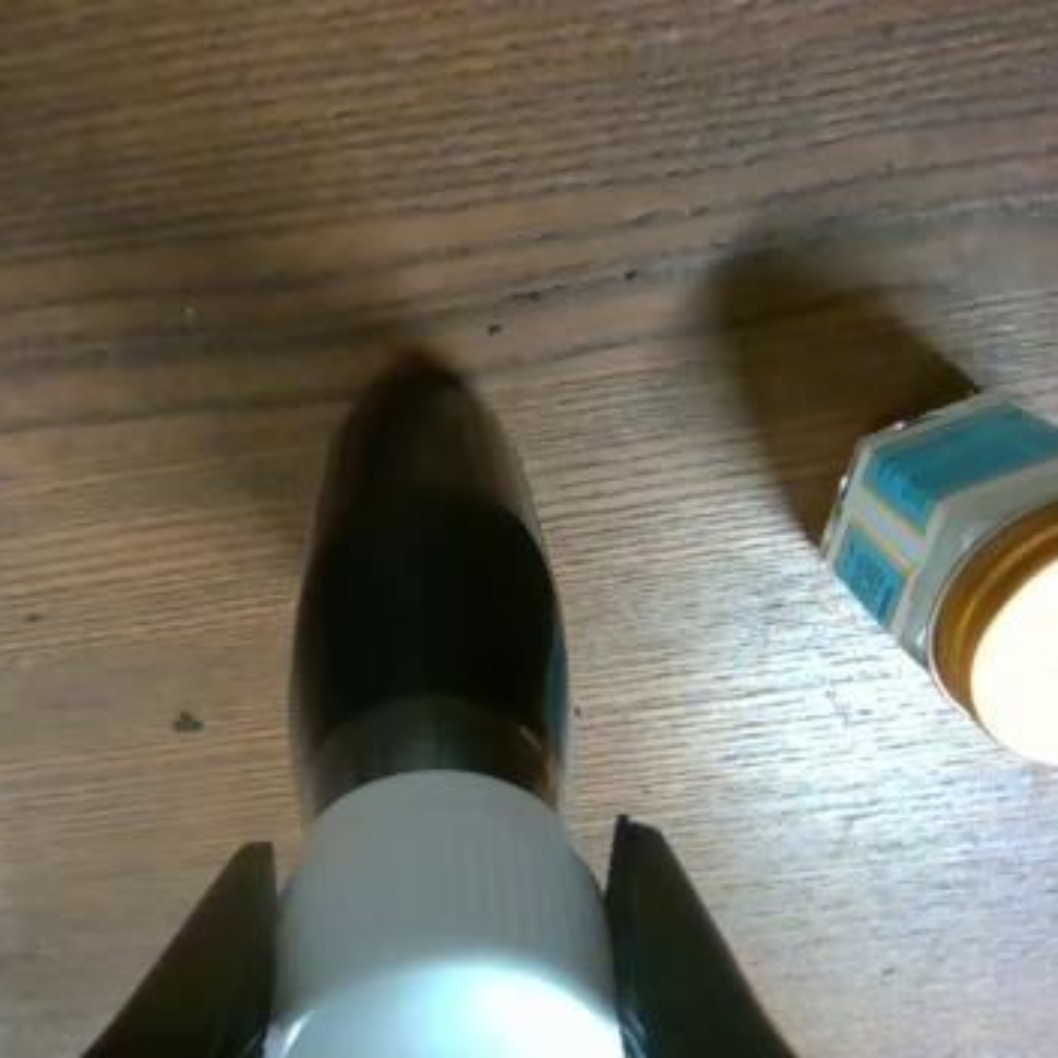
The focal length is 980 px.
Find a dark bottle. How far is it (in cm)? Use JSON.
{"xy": [428, 674], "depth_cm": 9.4}
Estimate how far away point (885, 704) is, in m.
0.195
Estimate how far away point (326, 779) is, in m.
0.092
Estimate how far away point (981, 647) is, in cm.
13.0
